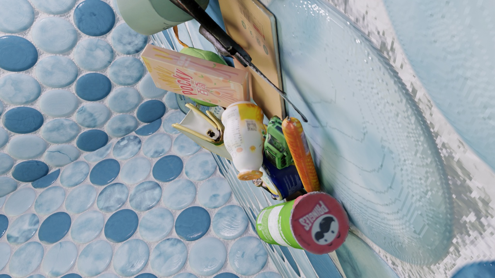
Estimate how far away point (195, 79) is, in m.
0.52
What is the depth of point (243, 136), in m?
0.47
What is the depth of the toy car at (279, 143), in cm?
46.3
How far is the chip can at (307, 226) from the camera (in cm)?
52.1
